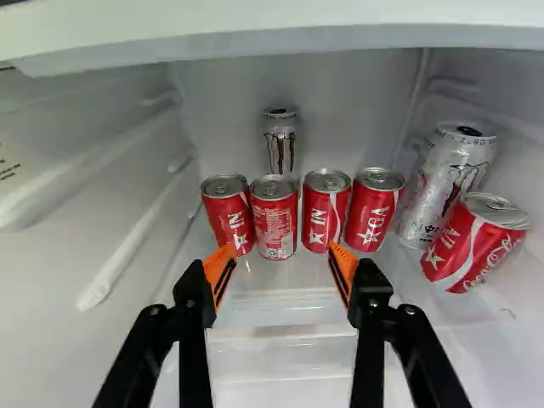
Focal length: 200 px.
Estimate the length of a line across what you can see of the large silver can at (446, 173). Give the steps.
Actual size ≈ 15.9 cm
Edges: (410, 246), (472, 123)
Size in the image = √((472 - 410)² + (246 - 123)²) = 138 px
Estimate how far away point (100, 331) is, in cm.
16.8
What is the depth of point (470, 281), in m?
0.211
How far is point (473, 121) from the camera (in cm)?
23.7
